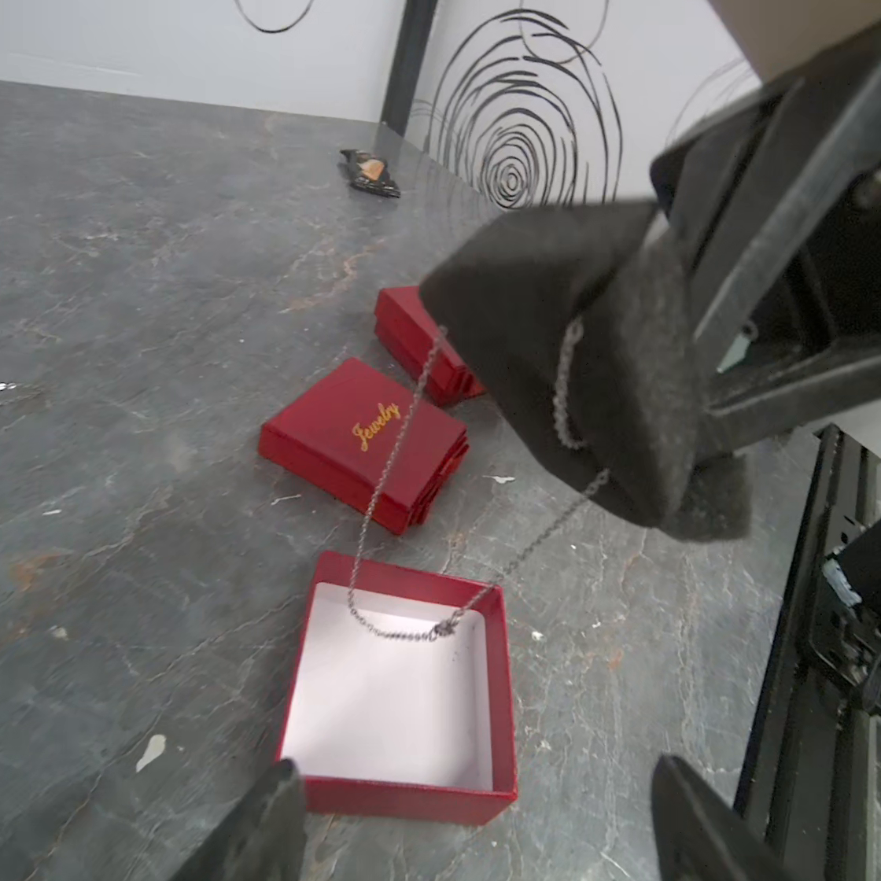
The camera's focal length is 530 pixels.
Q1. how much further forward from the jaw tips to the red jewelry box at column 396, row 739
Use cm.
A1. Something like 8.0 cm.

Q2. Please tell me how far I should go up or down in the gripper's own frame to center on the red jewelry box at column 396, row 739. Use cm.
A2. Move the gripper 9.2 cm down.

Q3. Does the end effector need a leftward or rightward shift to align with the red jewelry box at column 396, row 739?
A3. Confirmed: left.

